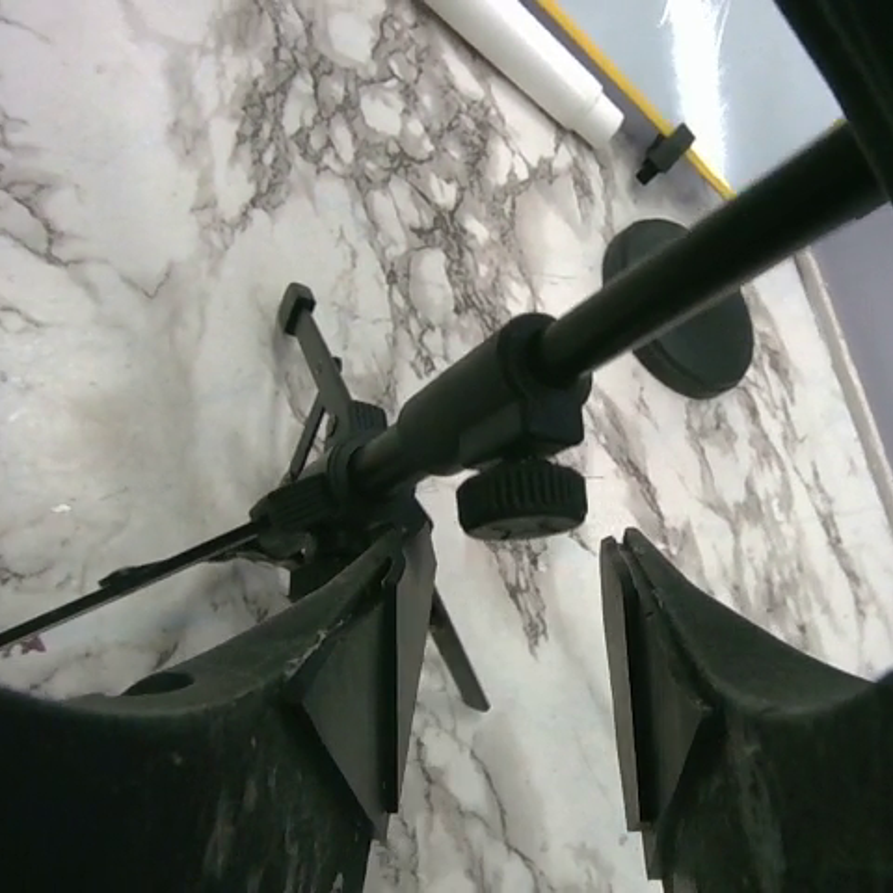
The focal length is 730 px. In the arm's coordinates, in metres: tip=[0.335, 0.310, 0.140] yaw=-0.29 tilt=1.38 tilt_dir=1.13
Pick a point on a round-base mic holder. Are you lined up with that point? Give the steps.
Round-base mic holder: at (702, 358)
Where the gripper would land, going straight down: (295, 649)
Offset right in the image ≈ 0.197 m
Offset up in the image ≈ 0.181 m
Image right, in the arm's axes = (cos(yaw), sin(yaw)) = (cos(-0.29), sin(-0.29)) = (0.958, -0.286)
Image up, in the arm's axes = (-sin(yaw), cos(yaw)) = (0.286, 0.958)
Move = offset right × image right + offset up × image up = 0.197 × (0.958, -0.286) + 0.181 × (0.286, 0.958) = (0.240, 0.117) m
Target = tip + move = (0.335, 0.310) + (0.240, 0.117) = (0.575, 0.427) m
Distance to move = √(0.240² + 0.117²) = 0.267 m
Lined up (within 0.02 m)? 0.267 ≥ 0.02, so no
